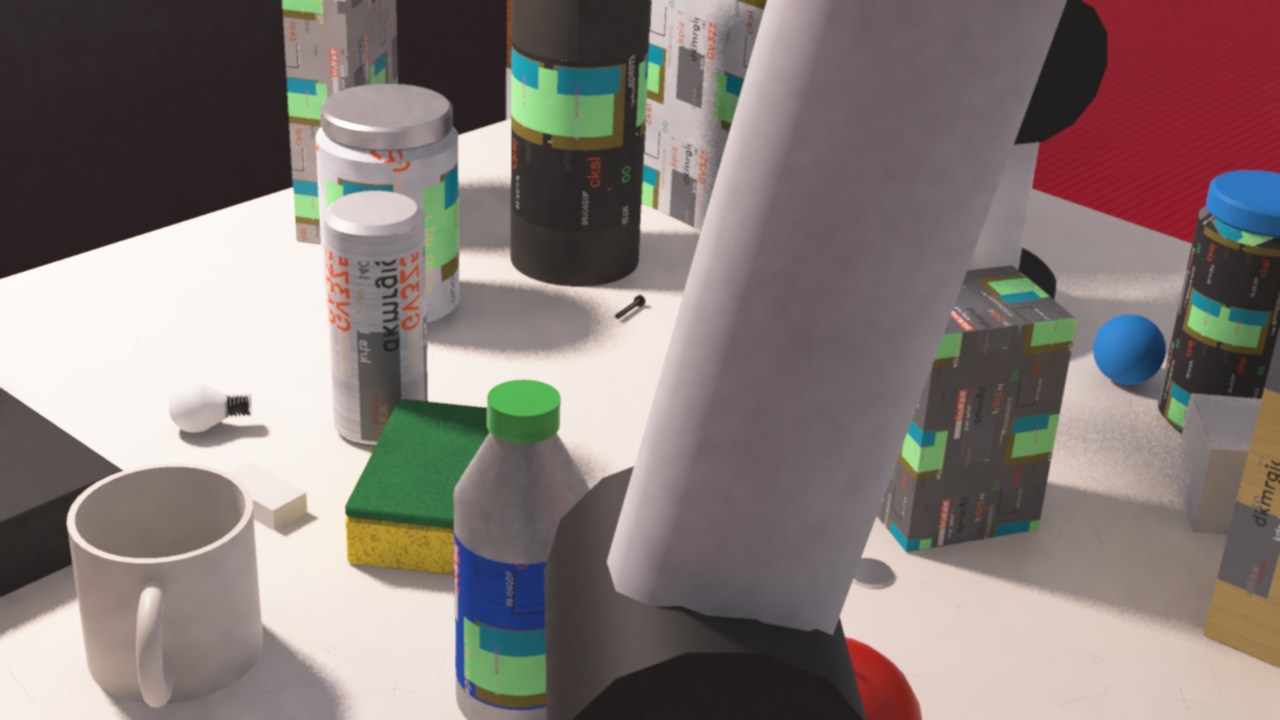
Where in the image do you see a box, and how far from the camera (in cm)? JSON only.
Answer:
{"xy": [984, 417], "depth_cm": 85.7}

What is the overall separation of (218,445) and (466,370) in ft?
0.523

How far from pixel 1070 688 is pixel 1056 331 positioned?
0.174 metres

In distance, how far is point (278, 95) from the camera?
1.519 m

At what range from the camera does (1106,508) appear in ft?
3.046

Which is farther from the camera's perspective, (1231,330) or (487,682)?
(1231,330)

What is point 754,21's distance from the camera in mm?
1124

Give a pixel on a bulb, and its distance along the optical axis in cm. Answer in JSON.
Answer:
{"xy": [205, 406], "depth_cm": 94.2}

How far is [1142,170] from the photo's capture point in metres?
3.389

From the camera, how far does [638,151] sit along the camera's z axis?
1119 mm

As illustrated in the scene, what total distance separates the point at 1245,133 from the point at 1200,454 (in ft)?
9.539

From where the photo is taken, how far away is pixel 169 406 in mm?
945

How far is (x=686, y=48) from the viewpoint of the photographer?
3.866 ft

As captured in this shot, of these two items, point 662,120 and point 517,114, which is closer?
point 517,114

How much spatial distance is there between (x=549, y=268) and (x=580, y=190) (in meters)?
0.061

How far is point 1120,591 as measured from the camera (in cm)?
86.2

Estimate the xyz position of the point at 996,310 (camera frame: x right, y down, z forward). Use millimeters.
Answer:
(176, -24, 850)

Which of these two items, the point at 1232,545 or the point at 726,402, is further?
the point at 1232,545

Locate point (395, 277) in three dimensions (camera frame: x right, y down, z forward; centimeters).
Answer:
(-12.8, -4.3, 90.1)
